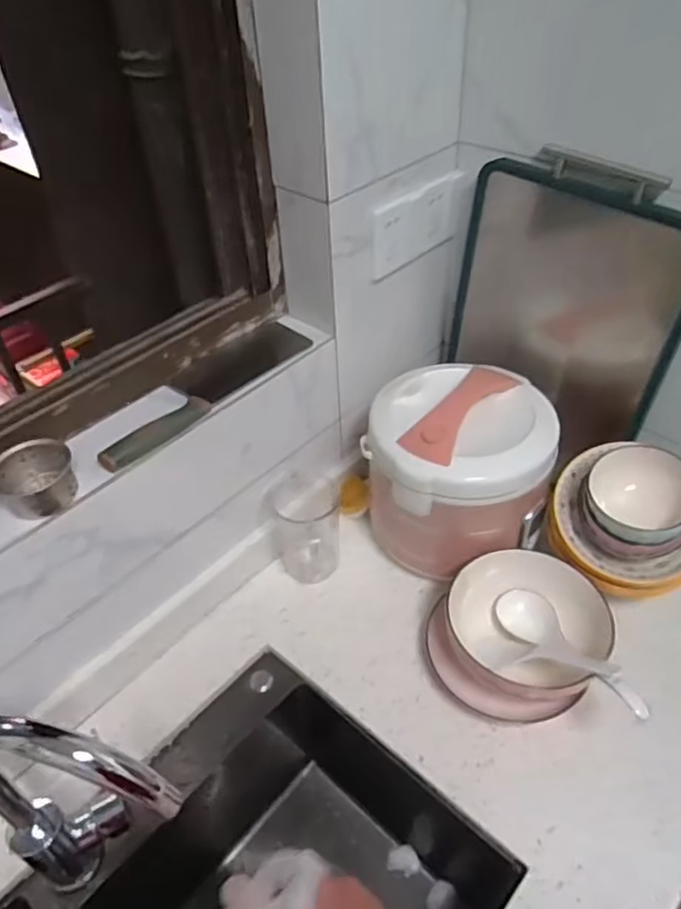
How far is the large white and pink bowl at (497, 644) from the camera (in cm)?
74.4
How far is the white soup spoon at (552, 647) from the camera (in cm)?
70.4
